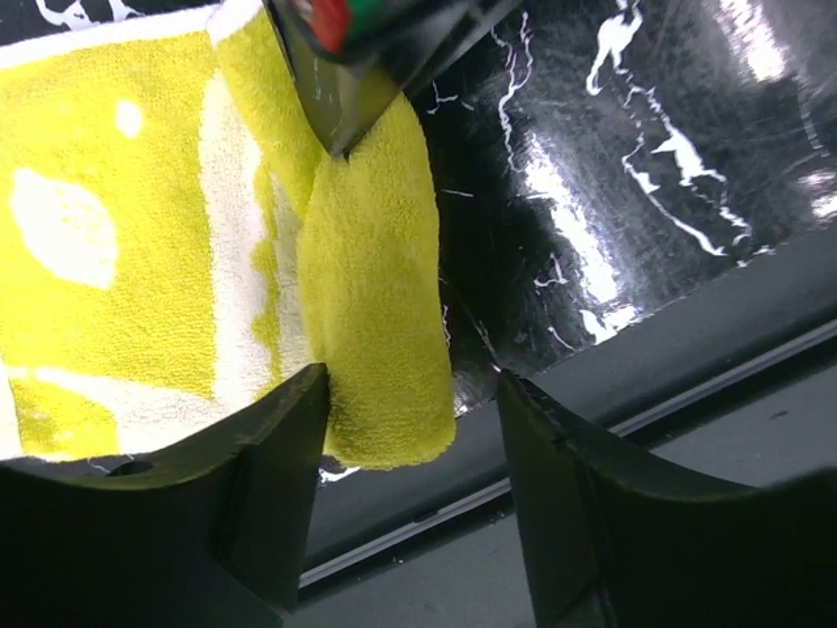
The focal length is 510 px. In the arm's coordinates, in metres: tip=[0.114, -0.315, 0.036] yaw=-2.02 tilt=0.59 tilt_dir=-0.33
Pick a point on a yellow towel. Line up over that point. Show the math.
Yellow towel: at (124, 301)
Going straight down, the gripper lands at: (413, 384)
Error right in the picture ≈ -0.099 m
Error up in the picture ≈ 0.017 m
Picture right, in the arm's axes = (cos(yaw), sin(yaw)) = (cos(-2.02), sin(-2.02)) = (-0.434, -0.901)
Picture up, in the arm's axes = (-sin(yaw), cos(yaw)) = (0.901, -0.434)
Move = error right · picture right + error up · picture up = -0.099 · (-0.434, -0.901) + 0.017 · (0.901, -0.434) = (0.058, 0.082) m
Target = tip + move = (0.114, -0.315) + (0.058, 0.082) = (0.172, -0.233) m
Length of the move = √(0.058² + 0.082²) = 0.100 m
Lined up already (within 0.02 m)? 0.100 ≥ 0.02, so no
